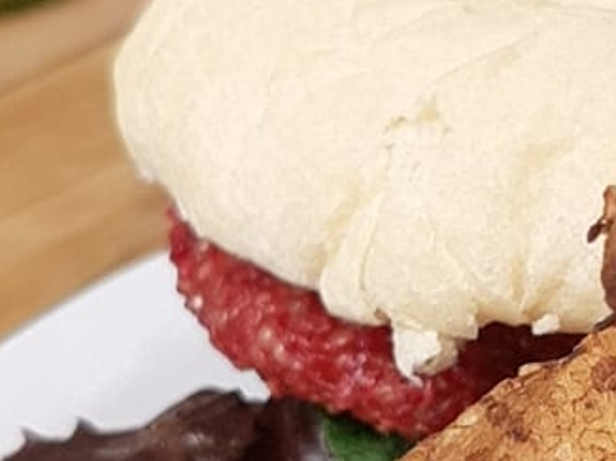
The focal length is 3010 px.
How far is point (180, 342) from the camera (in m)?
0.39
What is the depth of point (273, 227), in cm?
32.1
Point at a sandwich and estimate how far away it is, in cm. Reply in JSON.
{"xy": [479, 63], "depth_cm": 31.3}
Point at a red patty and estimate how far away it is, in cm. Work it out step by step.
Position in the image: (335, 346)
Edges: (180, 290), (562, 354)
Apparent span = √((562 − 180)² + (354 − 290)²) = 387 px
Physical span ≈ 4.3 cm
Depth = focal length × physical span ÷ apparent span = 3010 × 4.3 ÷ 387 = 33.4 cm
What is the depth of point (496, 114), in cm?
30.7
